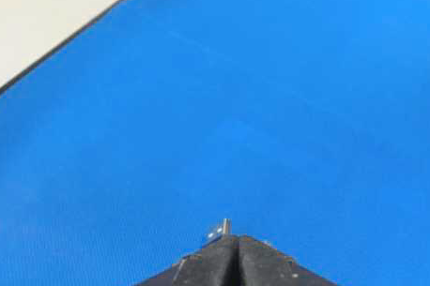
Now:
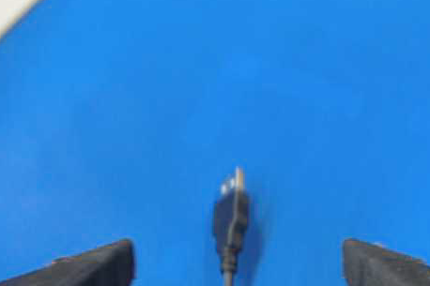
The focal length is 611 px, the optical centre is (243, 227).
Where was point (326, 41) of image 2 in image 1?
[321, 120]
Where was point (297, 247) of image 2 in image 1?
out of view
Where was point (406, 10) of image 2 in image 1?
[394, 102]
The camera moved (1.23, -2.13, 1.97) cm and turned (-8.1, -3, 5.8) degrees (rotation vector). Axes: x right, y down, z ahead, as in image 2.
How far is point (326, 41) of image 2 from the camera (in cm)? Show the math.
Match in image 1: (321, 120)
Lens distortion: small
With the camera's turn undone = (321, 120) rotated by (8.1, 3, -5.8) degrees = (341, 18)
Disparity in y = 18 − 41 = -23 px
Pixels from centre = 18 − 227 = -209 px
Depth = (focal length × move down − pixels from centre × move ahead) ÷ disparity = (611 × (-2.13) − (-209) × 1.97) ÷ (-23) = (-1301.43 − (-411.73)) ÷ (-23) = -889.7 ÷ (-23) = 38.7 cm
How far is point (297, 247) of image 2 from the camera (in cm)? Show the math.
Match in image 1: out of view, so can't triangulate
Depth ≈ 30.7 cm
